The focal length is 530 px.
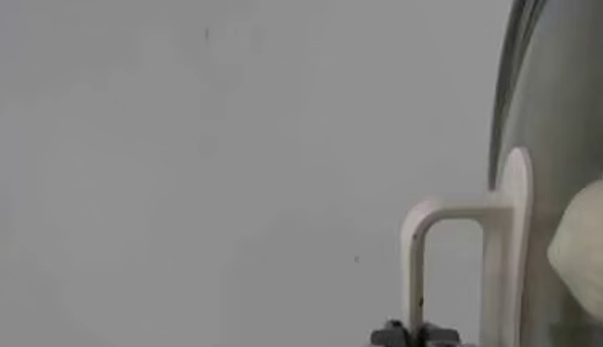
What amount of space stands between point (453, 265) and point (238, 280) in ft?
0.736

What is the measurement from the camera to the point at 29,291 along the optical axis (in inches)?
23.53

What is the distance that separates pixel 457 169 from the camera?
50.9 centimetres

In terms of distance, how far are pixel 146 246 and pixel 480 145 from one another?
0.355 metres

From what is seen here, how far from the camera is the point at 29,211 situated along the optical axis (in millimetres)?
584

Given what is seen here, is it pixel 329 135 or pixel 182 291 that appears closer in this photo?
pixel 329 135

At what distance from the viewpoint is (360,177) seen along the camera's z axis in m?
0.524

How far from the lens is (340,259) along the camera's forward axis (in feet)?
1.771

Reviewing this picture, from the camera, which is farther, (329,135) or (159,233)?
(159,233)

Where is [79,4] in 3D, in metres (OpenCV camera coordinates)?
(-0.205, -0.157, 0.544)

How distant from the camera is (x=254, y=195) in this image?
54.4 centimetres

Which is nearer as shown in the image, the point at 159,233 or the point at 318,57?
the point at 318,57

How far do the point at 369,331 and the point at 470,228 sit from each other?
153 mm

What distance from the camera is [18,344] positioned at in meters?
0.609

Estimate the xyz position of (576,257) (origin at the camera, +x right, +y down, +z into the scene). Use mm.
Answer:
(142, 43, 252)

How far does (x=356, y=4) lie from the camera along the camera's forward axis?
0.500 m

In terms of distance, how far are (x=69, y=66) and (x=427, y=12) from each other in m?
0.347

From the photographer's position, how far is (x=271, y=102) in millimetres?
527

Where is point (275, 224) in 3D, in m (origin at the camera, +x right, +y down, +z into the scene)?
(-0.025, 0.052, 0.545)

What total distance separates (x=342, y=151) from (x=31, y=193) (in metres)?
0.320

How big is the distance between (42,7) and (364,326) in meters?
0.441
